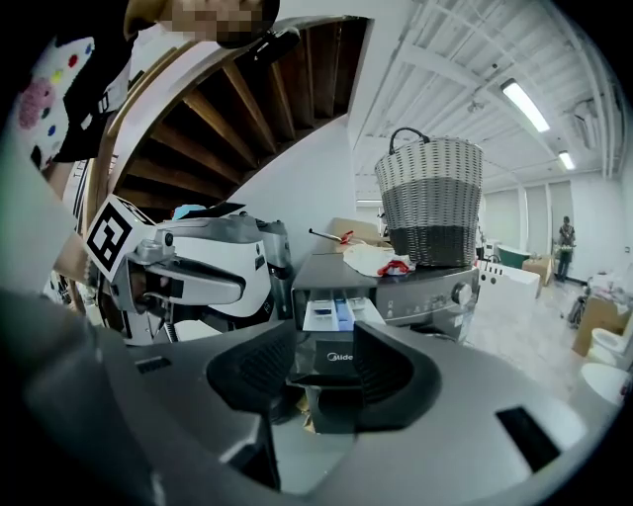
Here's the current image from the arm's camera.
Q1. How far is the drawer from me, looking through this camera? Tell me briefly. Write "n/a" for anything that's not in the picture.
A1. Depth: 0.326 m.

Q2. Point to a wicker basket. Write "n/a" for anything that's not in the picture.
A2. 430,198

Q3. In this picture, how far from the camera is pixel 246,312? Tell me briefly.
A3. That's 0.518 m.

Q4. Straight-line distance, pixel 355,237 to pixel 329,332? Tell me briefly.
A4. ~1.504 m

